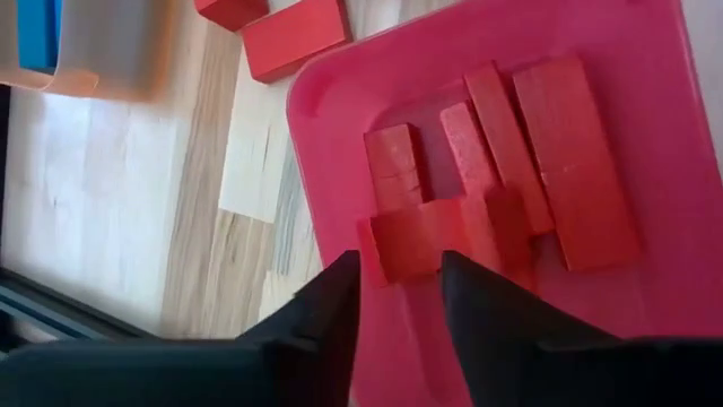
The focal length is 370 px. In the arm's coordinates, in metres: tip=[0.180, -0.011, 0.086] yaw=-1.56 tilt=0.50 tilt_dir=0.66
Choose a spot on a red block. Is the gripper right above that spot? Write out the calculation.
Red block: at (417, 236)
Where the gripper would land: (422, 258)
Gap right in the picture: about -0.002 m
Gap up in the picture: about 0.008 m
Picture right, in the arm's axes = (cos(yaw), sin(yaw)) = (cos(-1.56), sin(-1.56)) = (0.011, -1.000)
Picture up, in the arm's axes = (-sin(yaw), cos(yaw)) = (1.000, 0.011)
Move = gap right * picture right + gap up * picture up = -0.002 * (0.011, -1.000) + 0.008 * (1.000, 0.011) = (0.008, 0.002) m
Goal = tip + move = (0.180, -0.011) + (0.008, 0.002) = (0.188, -0.009) m
Length of the move = sqrt(0.008^2 + 0.002^2) = 0.008 m
Lined up (within 0.02 m)? 0.008 < 0.02, so yes
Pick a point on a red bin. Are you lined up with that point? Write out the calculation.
Red bin: at (650, 68)
Where the gripper would land: (422, 258)
Gap right in the picture: about 0.093 m
Gap up in the picture: about 0.079 m
Picture right, in the arm's axes = (cos(yaw), sin(yaw)) = (cos(-1.56), sin(-1.56)) = (0.011, -1.000)
Picture up, in the arm's axes = (-sin(yaw), cos(yaw)) = (1.000, 0.011)
Move = gap right * picture right + gap up * picture up = 0.093 * (0.011, -1.000) + 0.079 * (1.000, 0.011) = (0.080, -0.092) m
Goal = tip + move = (0.180, -0.011) + (0.080, -0.092) = (0.260, -0.103) m
Length of the move = sqrt(0.080^2 + (-0.092)^2) = 0.122 m
Lined up (within 0.02 m)? 0.122 >= 0.02, so no
